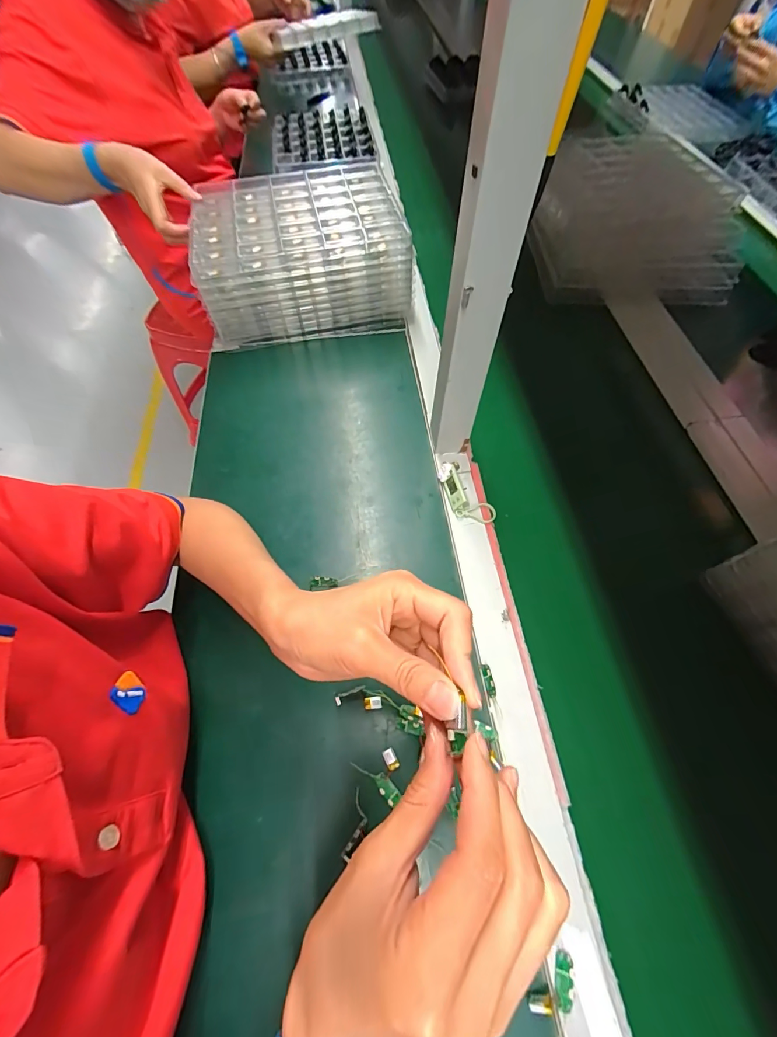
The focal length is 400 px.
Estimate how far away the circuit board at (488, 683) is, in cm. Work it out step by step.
Edges: (484, 664), (492, 698)
Actual size ≈ 3.3 cm
Size in the image = √((492 - 484)² + (698 - 664)²) = 35 px
Depth = focal length × actual size / size in the image = 400 × 3.3 / 35 = 37.7 cm
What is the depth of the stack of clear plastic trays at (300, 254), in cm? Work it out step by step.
Edges: (189, 254), (413, 254)
Actual size ≈ 35.4 cm
Size in the image = 413 - 189 = 224 px
Depth = focal length × actual size / size in the image = 400 × 35.4 / 224 = 63.2 cm
